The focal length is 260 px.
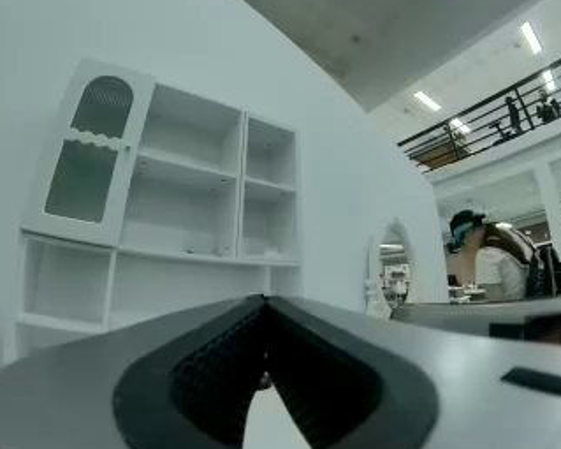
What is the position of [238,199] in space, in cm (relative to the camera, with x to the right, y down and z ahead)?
(-15.7, -8.9, 98.5)

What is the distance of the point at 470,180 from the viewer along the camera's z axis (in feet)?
11.906

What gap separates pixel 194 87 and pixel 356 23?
4.803m

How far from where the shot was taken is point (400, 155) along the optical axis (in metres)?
2.271

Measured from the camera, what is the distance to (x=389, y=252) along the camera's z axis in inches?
72.55

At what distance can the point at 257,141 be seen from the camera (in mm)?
1268

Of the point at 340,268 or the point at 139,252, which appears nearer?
the point at 139,252

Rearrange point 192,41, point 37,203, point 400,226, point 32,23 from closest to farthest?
point 37,203
point 32,23
point 192,41
point 400,226

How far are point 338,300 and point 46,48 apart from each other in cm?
199.2

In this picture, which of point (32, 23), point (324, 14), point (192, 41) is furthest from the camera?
point (324, 14)

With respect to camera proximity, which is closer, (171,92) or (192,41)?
(171,92)

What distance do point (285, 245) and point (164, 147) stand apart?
0.692 meters

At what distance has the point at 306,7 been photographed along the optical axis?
12.776 feet

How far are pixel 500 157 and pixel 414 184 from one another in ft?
7.170

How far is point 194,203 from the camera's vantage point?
1.129 m

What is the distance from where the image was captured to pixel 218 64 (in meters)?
1.336

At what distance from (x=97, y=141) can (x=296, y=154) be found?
0.823m

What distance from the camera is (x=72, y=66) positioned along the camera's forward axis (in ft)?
2.865

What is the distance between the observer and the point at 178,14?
122.8 cm

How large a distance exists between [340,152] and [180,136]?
1098 mm

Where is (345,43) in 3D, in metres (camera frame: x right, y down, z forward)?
(1.430, -3.680, 4.622)

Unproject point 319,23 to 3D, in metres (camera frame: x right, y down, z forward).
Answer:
(0.826, -3.826, 4.199)

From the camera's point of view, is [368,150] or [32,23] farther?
[368,150]
